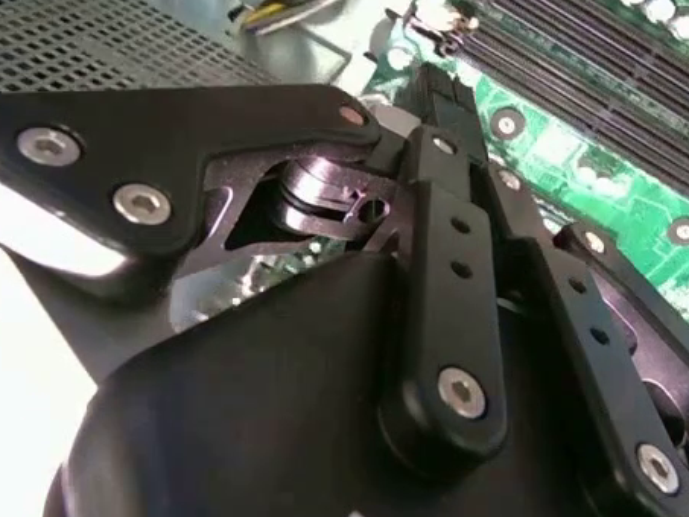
| the spot at pixel x=12, y=309 depth | 77 millimetres |
| the spot at pixel x=523, y=227 depth | 118 millimetres |
| the spot at pixel x=227, y=345 depth | 70 millimetres |
| the spot at pixel x=61, y=85 depth | 143 millimetres |
| the spot at pixel x=47, y=236 depth | 73 millimetres |
| the spot at pixel x=95, y=437 depth | 60 millimetres |
| distance from the spot at pixel x=47, y=236 to the spot at pixel x=12, y=309 | 12 millimetres |
| the spot at pixel x=501, y=93 distance from lens | 200 millimetres |
